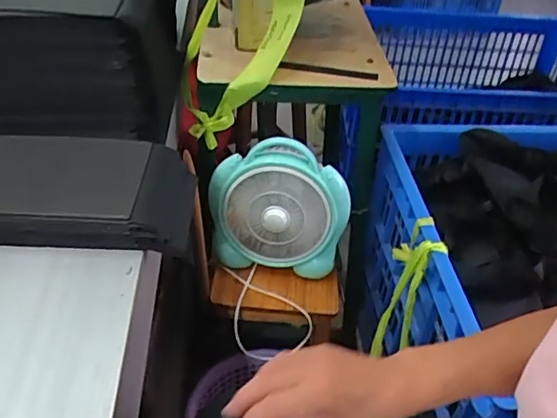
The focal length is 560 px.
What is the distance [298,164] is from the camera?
921 mm

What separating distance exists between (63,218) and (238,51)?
546 millimetres

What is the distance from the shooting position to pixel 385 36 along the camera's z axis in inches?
79.88

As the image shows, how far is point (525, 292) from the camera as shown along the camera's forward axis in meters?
0.87

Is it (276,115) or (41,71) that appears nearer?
(41,71)

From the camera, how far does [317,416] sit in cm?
44.4

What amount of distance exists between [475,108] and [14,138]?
1192mm

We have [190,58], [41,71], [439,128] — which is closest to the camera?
[41,71]

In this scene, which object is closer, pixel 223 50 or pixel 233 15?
pixel 223 50

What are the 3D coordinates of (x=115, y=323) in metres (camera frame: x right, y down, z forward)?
(-0.158, 0.111, 0.545)

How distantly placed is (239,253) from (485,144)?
530 mm

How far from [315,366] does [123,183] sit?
1.048ft

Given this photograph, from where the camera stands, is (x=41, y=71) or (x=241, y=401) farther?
(x=41, y=71)

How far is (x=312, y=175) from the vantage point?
92.8 centimetres

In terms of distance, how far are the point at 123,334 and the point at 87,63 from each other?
1.252ft

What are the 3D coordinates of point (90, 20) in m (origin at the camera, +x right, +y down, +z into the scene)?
(-0.227, -0.226, 0.675)

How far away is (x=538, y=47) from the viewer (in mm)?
2019

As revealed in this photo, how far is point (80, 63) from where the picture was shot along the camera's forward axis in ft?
2.40

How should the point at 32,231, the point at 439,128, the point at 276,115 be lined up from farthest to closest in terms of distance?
1. the point at 276,115
2. the point at 439,128
3. the point at 32,231

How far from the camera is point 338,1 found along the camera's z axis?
116.7 cm

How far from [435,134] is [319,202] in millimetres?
310

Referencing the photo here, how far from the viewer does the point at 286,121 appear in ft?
5.83

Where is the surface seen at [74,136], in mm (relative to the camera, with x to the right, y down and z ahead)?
(-260, -93, 715)
